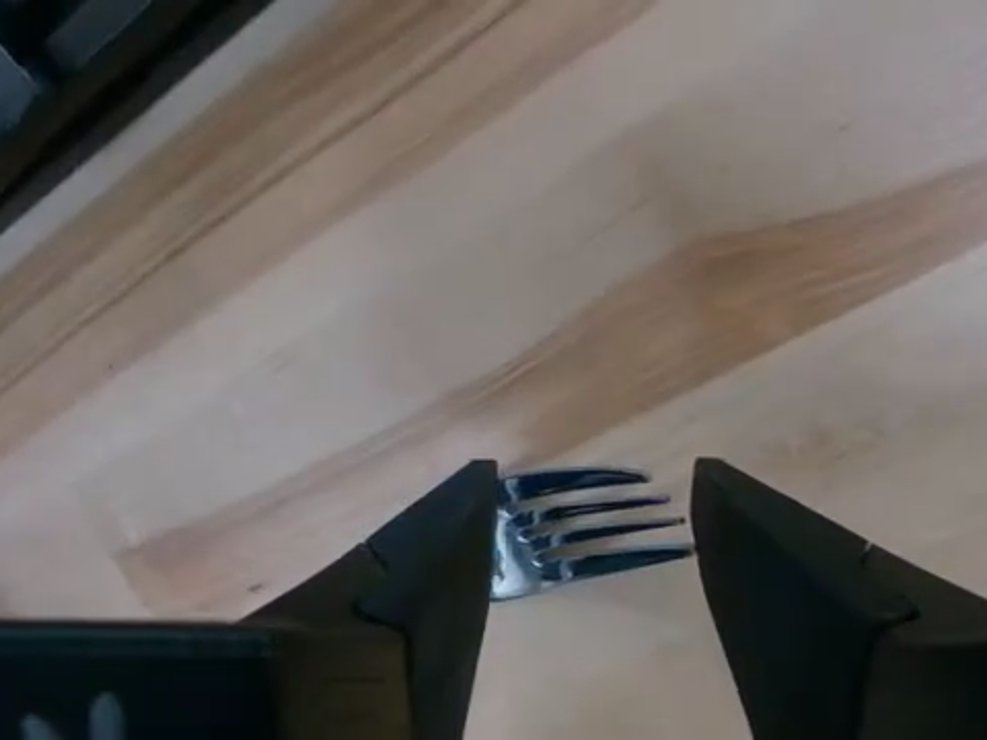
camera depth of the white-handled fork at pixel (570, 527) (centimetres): 12
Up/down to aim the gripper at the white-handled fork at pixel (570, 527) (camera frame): down
